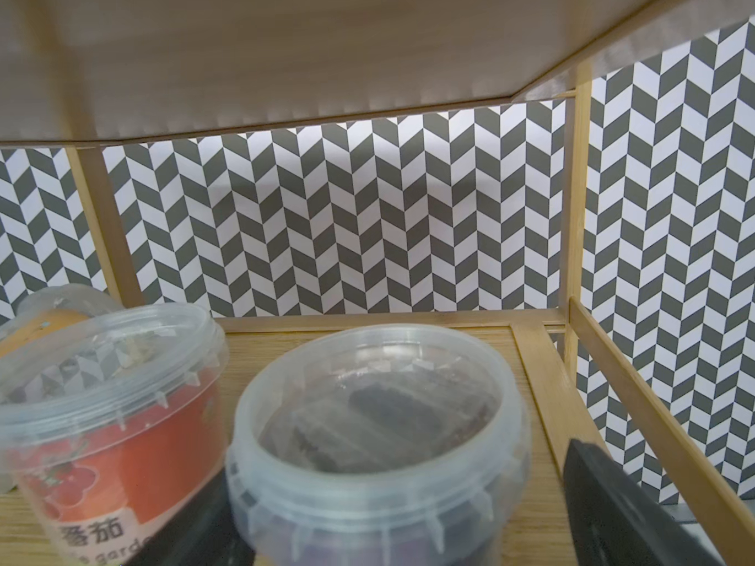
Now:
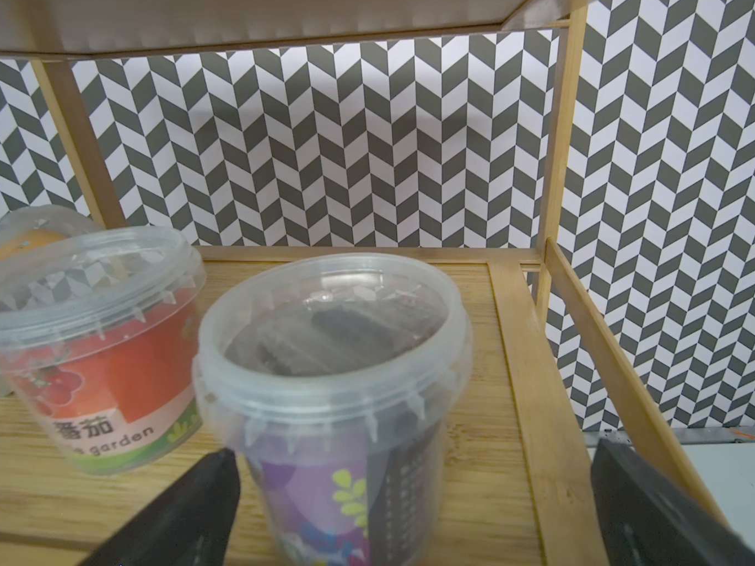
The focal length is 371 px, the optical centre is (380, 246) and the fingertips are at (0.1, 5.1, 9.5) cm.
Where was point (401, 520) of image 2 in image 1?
out of view
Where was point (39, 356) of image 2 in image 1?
[54, 452]
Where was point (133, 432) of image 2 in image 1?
[144, 535]
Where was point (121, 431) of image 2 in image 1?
[132, 534]
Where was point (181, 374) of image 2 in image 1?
[199, 464]
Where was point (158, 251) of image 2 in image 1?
[179, 328]
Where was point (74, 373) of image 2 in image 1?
[88, 469]
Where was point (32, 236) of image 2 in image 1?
[51, 317]
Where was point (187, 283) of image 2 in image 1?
[211, 362]
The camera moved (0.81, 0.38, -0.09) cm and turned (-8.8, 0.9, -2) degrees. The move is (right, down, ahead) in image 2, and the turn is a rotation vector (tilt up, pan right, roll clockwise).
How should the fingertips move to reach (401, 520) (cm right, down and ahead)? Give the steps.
Match in image 1: out of view, so can't triangulate
Depth by eye: about 9.5 cm
Right of the camera: about 0.5 cm
Down from the camera: about 6.6 cm
From the fingertips = (right, down, depth) - fingertips = (0.5, 6.6, 9.5) - (0.1, 5.1, 9.5) = (0.4, 1.5, 0.0) cm
Between the fingers? maybe
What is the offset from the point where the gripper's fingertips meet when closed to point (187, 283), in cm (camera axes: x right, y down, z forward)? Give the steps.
Match in image 1: (211, 362)
Lens distortion: small
Corrected for the turn = (211, 362) rotated by (8.8, -0.9, 2) degrees = (207, 297)
Shift in x = 207 - 187 = 20 px
Pixels from centre = 207 - 380 = -173 px
Depth = (focal length * move right - pixels from centre * move ahead) / shift = (371 * 0.81 - (-173) * (-0.09)) / 20 = (300.51 - 15.57) / 20 = 284.94 / 20 = 14.2 cm
Right of the camera: about -7.5 cm
Down from the camera: about 1.3 cm
From the fingertips = (right, down, depth) - fingertips = (-7.5, 1.3, 14.2) - (0.1, 5.1, 9.5) = (-7.6, -3.8, 4.7) cm
Between the fingers? no
